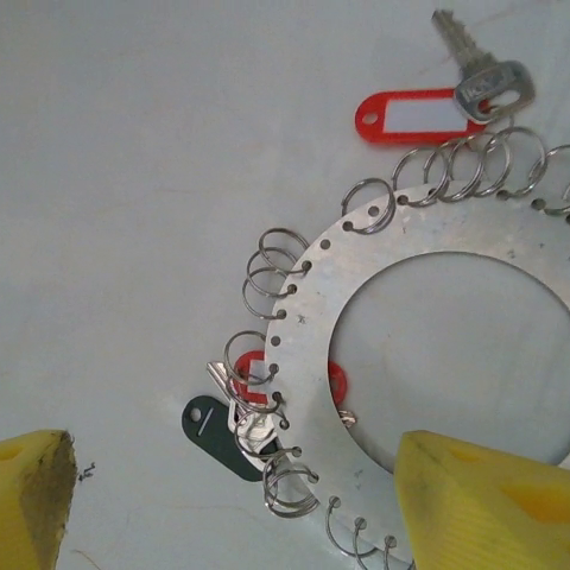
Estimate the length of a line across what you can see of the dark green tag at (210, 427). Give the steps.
True size ~ 3.6 cm
Endpoints: (195, 397), (231, 470)
Apparent size = sqrt((231 - 195)**2 + (470 - 397)**2) = 81 px
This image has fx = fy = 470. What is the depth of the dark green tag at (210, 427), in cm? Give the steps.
Distance = focal length * true size / apparent size = 470 * 3.6 / 81 = 20.9 cm
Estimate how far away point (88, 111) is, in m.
0.266
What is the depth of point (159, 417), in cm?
22.4
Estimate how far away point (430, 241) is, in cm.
17.6
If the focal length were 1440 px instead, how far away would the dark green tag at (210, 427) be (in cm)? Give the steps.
Distance = focal length * true size / apparent size = 1440 * 3.6 / 81 = 64.0 cm
